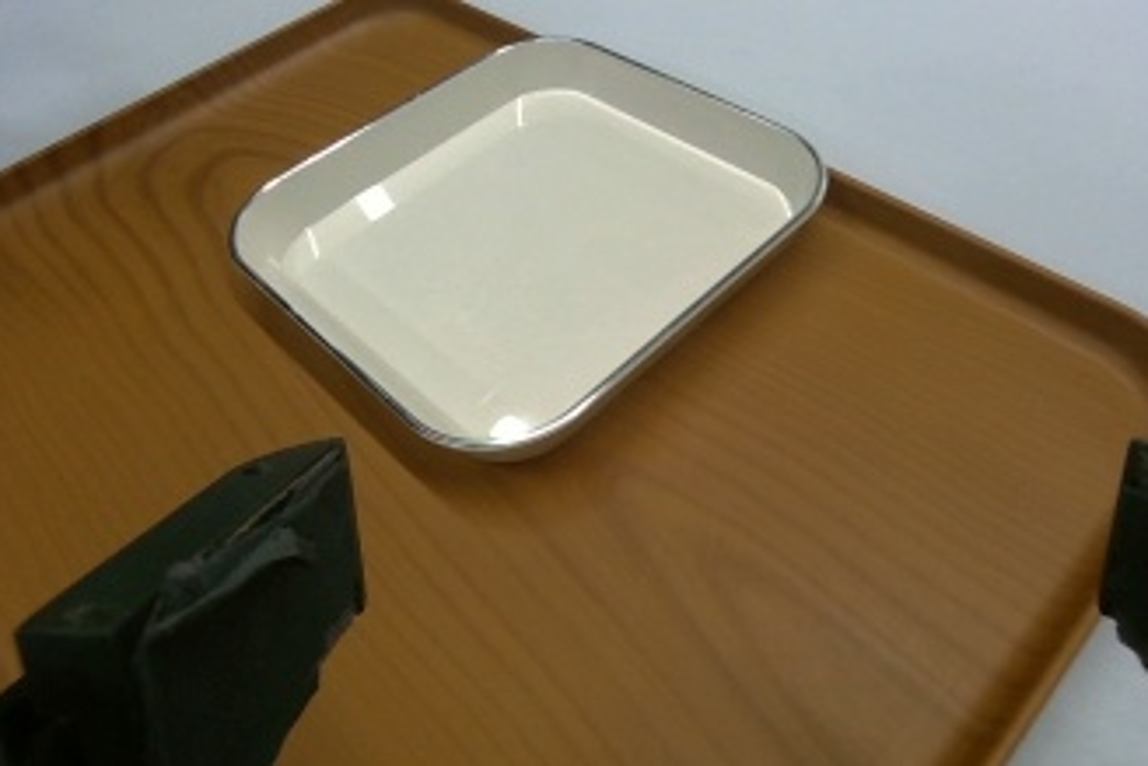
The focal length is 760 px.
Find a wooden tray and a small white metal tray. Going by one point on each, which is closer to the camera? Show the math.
Wooden tray: at (722, 624), depth ≈ 17.3 cm
Small white metal tray: at (498, 246), depth ≈ 25.1 cm
Comparison: 17.3 < 25.1
Closer to the camera: wooden tray
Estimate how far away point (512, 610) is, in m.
0.180
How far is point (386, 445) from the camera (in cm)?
21.1
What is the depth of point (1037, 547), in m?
0.176
